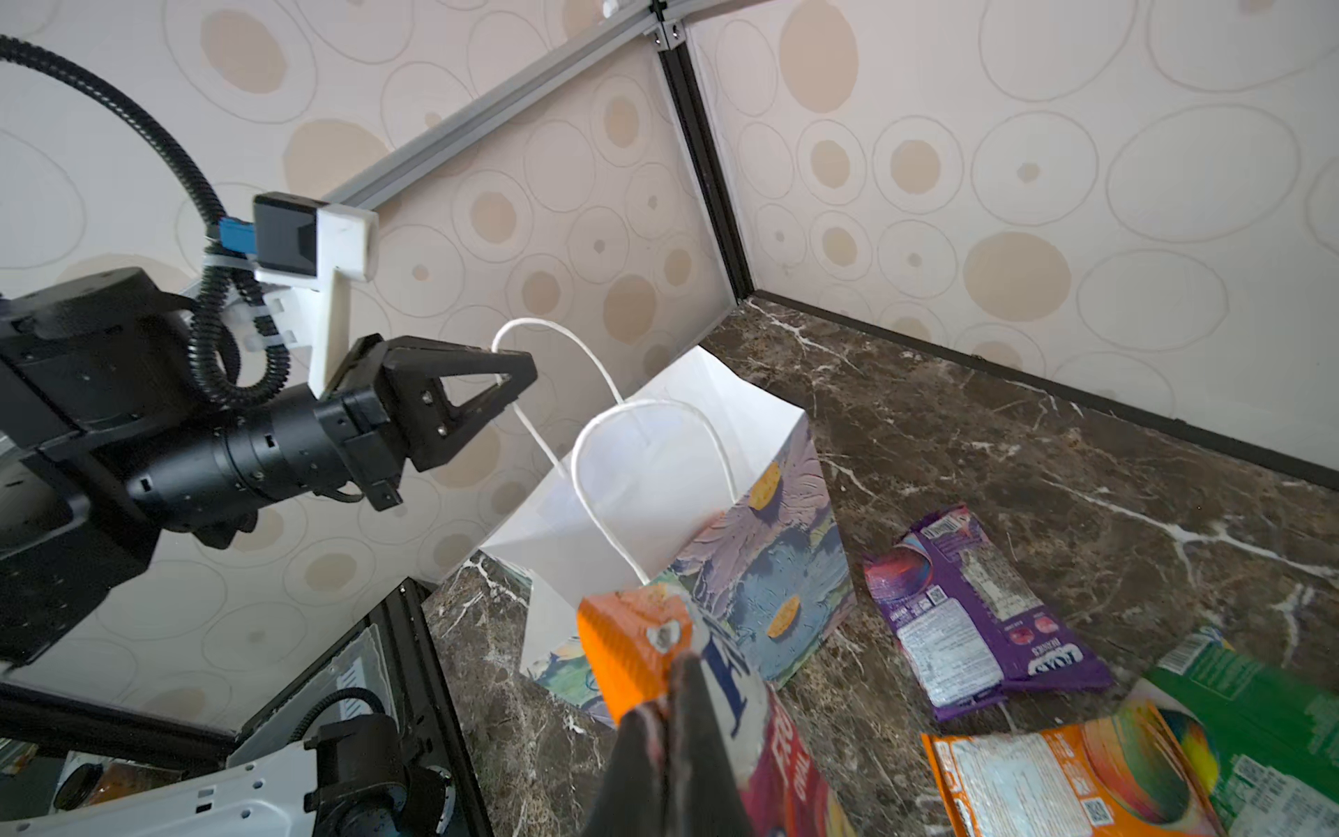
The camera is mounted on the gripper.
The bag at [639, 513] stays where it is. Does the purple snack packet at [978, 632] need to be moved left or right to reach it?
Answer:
left
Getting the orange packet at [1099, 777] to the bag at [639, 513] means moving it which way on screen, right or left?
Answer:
left
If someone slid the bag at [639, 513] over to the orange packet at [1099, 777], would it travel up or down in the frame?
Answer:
down
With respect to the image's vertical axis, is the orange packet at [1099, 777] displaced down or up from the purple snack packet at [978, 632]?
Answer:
down
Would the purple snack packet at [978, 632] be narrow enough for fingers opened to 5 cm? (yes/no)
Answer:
no
